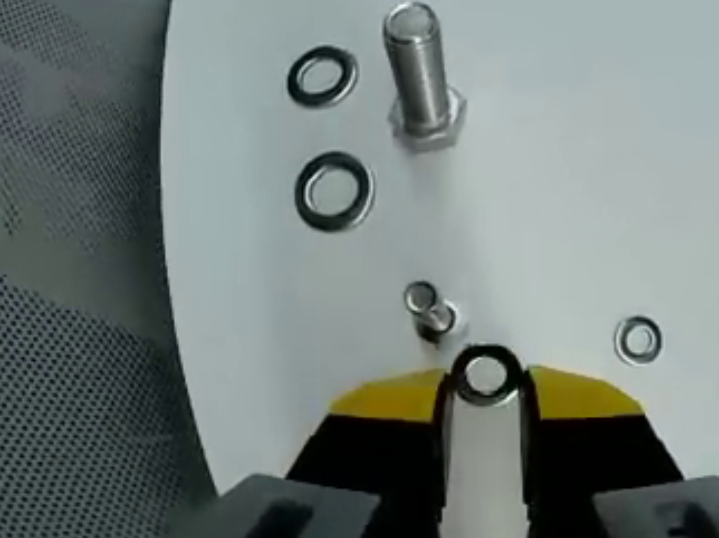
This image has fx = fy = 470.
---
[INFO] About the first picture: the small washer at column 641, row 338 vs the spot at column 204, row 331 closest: the small washer at column 641, row 338
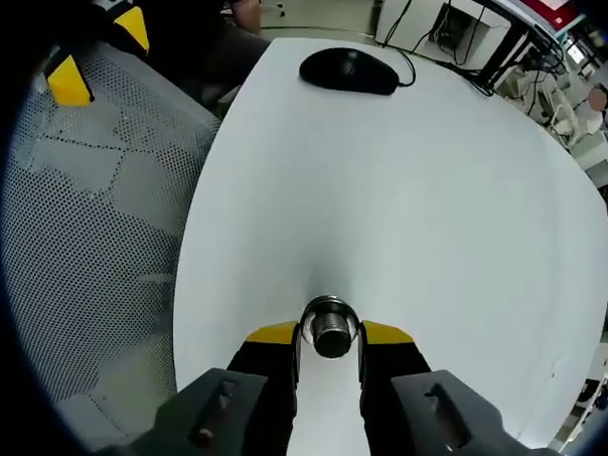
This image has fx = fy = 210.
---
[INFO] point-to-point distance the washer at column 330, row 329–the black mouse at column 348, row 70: 9.2 inches
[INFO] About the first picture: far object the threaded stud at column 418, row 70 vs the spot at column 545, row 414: the threaded stud at column 418, row 70
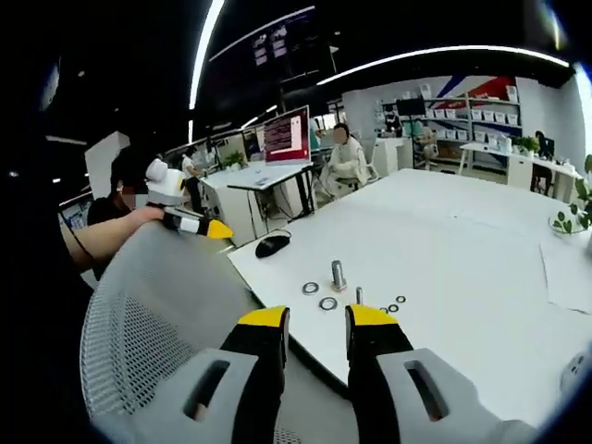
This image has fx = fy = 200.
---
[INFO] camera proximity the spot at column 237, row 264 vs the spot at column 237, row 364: the spot at column 237, row 364
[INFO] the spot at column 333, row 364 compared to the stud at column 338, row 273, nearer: the spot at column 333, row 364
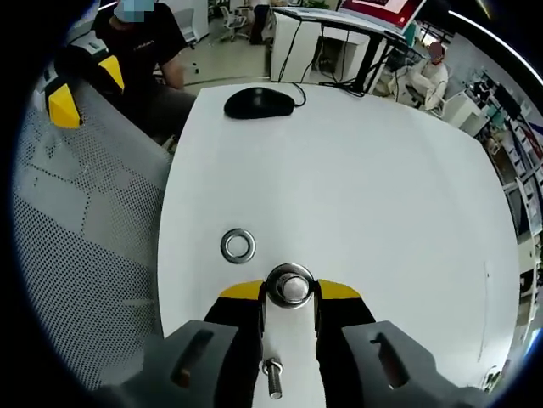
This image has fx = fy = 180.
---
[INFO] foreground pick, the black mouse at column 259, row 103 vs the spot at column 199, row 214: the spot at column 199, row 214
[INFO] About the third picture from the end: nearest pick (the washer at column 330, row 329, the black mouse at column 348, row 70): the washer
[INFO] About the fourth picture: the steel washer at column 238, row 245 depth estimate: 6.9 inches
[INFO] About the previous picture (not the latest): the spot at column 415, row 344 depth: 8.8 inches
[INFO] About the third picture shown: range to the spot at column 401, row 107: 125.5 inches
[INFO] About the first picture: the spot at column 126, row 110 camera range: 9.8 inches
